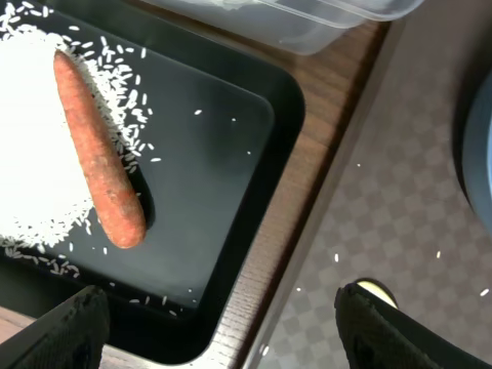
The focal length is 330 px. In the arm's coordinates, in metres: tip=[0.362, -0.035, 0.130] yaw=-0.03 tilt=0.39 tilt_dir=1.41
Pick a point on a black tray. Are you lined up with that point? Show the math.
Black tray: at (207, 189)
Where the gripper would land: (207, 220)
Gap right in the image ≈ 0.000 m
Gap up in the image ≈ 0.022 m
Image right, in the arm's axes = (cos(yaw), sin(yaw)) = (cos(-0.03), sin(-0.03)) = (1.000, -0.030)
Image up, in the arm's axes = (-sin(yaw), cos(yaw)) = (0.030, 1.000)
Move = gap right × image right + gap up × image up = 0.000 × (1.000, -0.030) + 0.022 × (0.030, 1.000) = (0.001, 0.022) m
Target = tip + move = (0.362, -0.035) + (0.001, 0.022) = (0.363, -0.013) m
Distance to move = √(0.001² + 0.022²) = 0.022 m
Lined up (within 0.02 m)? 0.022 ≥ 0.02, so no
